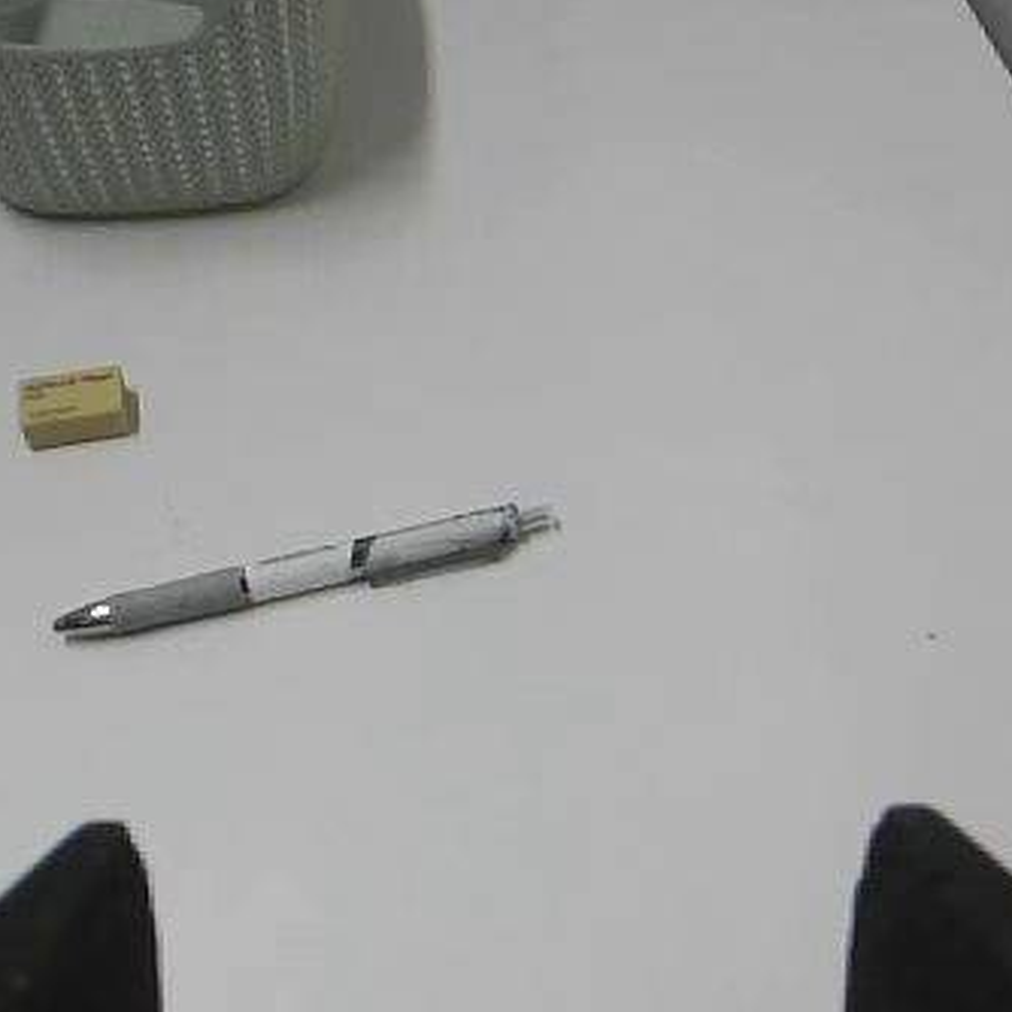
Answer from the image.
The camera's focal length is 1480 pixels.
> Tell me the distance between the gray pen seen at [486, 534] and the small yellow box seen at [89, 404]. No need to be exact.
about 134 millimetres
